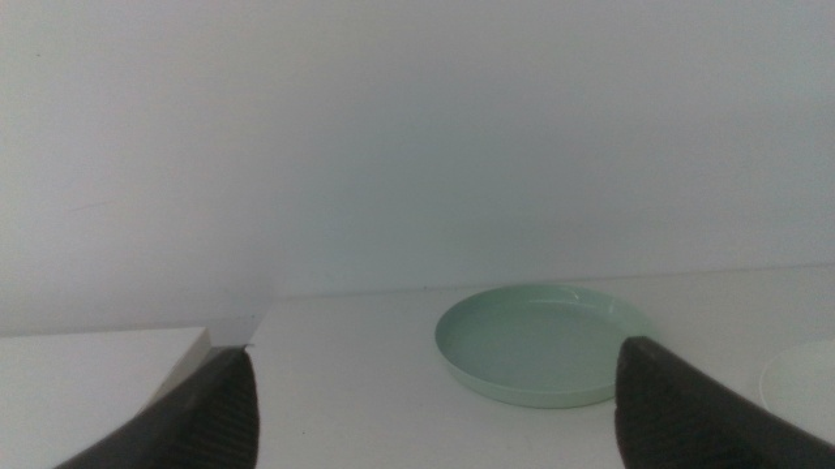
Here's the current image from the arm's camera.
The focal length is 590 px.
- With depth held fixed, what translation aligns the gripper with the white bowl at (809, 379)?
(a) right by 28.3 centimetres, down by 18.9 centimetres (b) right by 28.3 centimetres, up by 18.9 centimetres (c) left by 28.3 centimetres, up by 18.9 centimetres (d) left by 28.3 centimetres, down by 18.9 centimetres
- (a)
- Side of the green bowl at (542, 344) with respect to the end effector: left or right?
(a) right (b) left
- (a)
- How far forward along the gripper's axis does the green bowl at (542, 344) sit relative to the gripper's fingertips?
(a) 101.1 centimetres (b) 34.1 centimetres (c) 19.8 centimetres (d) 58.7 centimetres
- (b)
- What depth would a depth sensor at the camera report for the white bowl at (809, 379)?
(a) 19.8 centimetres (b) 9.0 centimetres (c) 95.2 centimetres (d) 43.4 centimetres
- (d)
